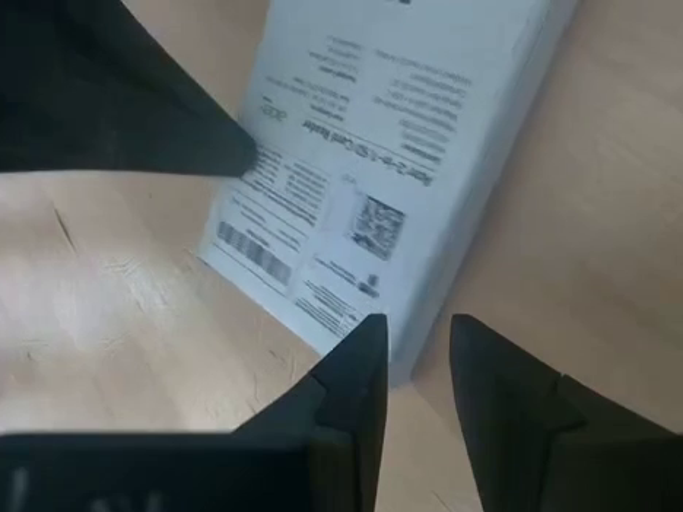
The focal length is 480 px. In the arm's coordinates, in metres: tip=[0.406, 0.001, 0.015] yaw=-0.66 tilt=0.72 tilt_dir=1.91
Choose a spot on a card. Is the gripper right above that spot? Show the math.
Card: at (407, 358)
Going straight down, the gripper lands at: (464, 331)
Offset right in the picture ≈ -0.014 m
Offset up in the picture ≈ -0.008 m
Picture right, in the arm's axes = (cos(yaw), sin(yaw)) = (cos(-0.66), sin(-0.66)) = (0.790, -0.613)
Picture up, in the arm's axes = (-sin(yaw), cos(yaw)) = (0.613, 0.790)
Move = offset right × picture right + offset up × picture up = -0.014 × (0.790, -0.613) + (-0.008) × (0.613, 0.790) = (-0.016, 0.002) m
New position = tip + move = (0.406, 0.001) + (-0.016, 0.002) = (0.390, 0.003) m
Distance to move = √((-0.016)² + 0.002²) = 0.016 m
Lined up (within 0.02 m)? 0.016 < 0.02, so yes
